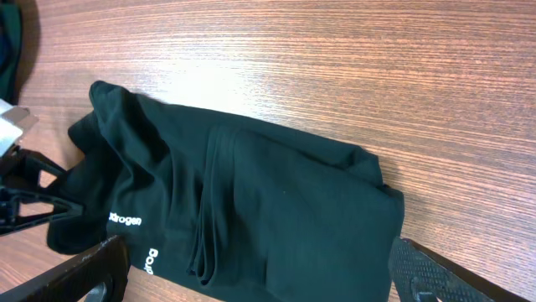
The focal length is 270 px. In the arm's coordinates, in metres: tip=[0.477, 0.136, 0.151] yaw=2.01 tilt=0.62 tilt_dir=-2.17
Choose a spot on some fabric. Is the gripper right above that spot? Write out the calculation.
Fabric: pixel (254, 210)
Where the gripper would land: (320, 209)
Offset right in the picture ≈ -0.058 m
Offset up in the picture ≈ -0.003 m
Picture right, in the arm's axes = (cos(yaw), sin(yaw)) = (cos(2.01), sin(2.01)) = (-0.425, 0.905)
Picture up, in the arm's axes = (-sin(yaw), cos(yaw)) = (-0.905, -0.425)
Move = offset right * picture right + offset up * picture up = -0.058 * (-0.425, 0.905) + (-0.003) * (-0.905, -0.425) = (0.027, -0.051) m
Target = tip + move = (0.477, 0.136) + (0.027, -0.051) = (0.504, 0.085) m
Distance to move = sqrt(0.027^2 + (-0.051)^2) = 0.058 m
Lined up (within 0.02 m)? 0.058 >= 0.02, so no
